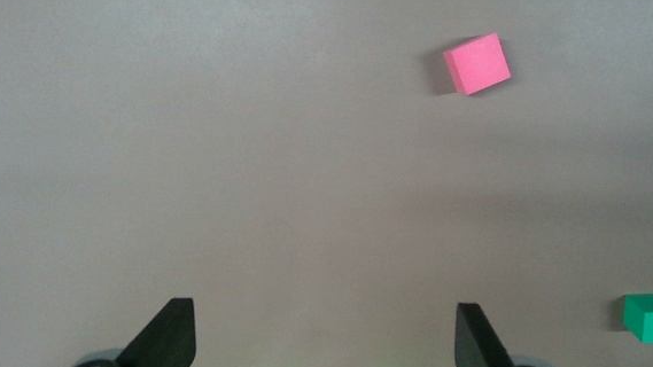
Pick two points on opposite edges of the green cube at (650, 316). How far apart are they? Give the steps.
True span ≈ 7.0 cm
Edges: (650, 294), (650, 343)
Span in the image = 343 - 294 = 49 px
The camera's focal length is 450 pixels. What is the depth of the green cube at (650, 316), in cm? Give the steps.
Depth = focal length · true span / span in the image = 450 · 7.0 / 49 = 64.3 cm
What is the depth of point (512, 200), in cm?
64.8
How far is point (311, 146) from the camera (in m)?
0.642
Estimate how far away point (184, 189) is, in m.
0.663
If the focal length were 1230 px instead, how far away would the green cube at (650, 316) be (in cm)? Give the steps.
Depth = focal length · true span / span in the image = 1230 · 7.0 / 49 = 175.7 cm
